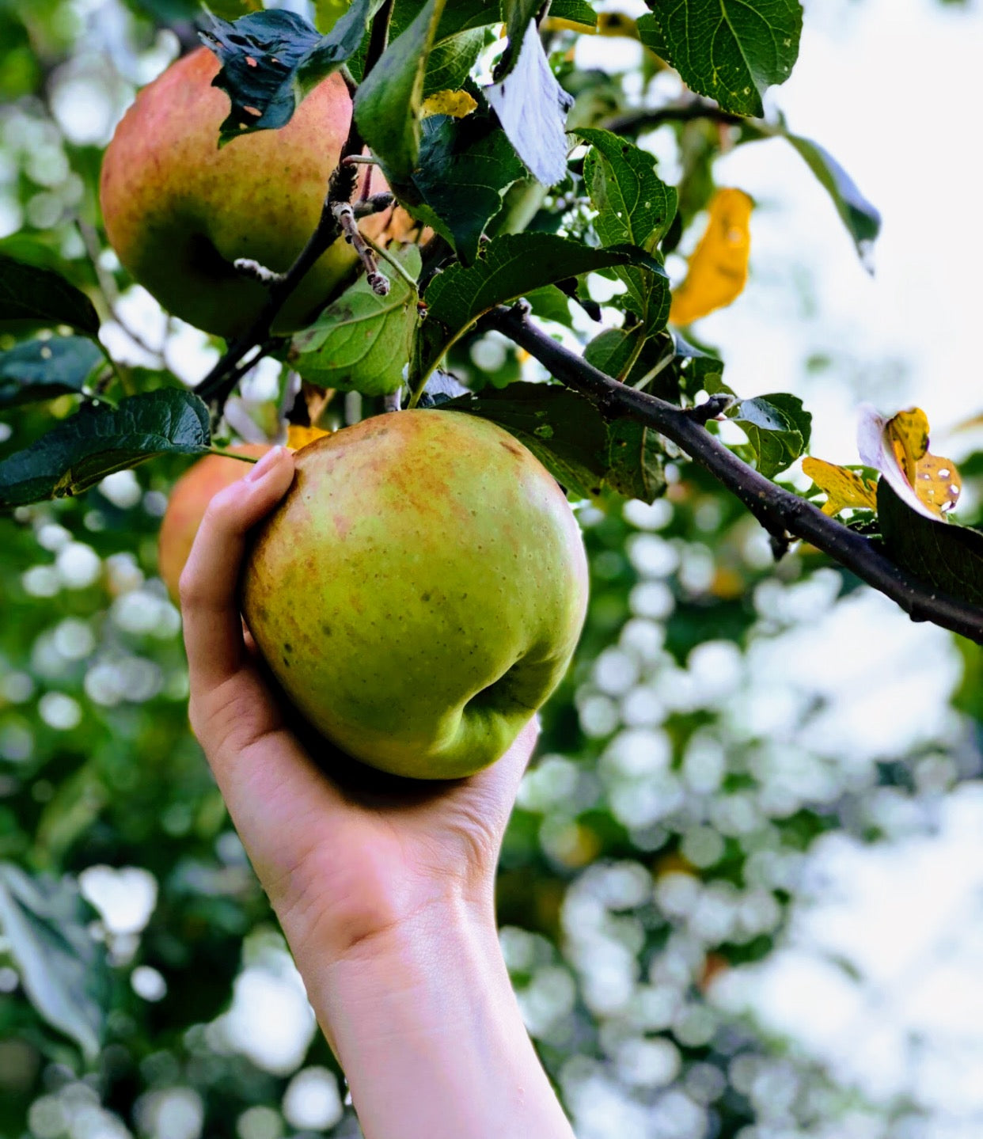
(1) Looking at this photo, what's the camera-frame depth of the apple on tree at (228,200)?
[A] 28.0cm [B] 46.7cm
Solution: [B]
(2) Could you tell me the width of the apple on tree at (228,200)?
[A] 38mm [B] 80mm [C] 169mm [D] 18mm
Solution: [B]
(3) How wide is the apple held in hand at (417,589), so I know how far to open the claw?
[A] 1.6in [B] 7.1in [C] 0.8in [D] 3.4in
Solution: [D]
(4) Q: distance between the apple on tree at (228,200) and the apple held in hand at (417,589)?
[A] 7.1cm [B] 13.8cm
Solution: [B]
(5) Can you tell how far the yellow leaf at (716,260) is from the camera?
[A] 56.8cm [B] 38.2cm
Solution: [A]
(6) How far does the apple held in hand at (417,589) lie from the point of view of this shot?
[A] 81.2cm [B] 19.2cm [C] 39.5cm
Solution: [C]
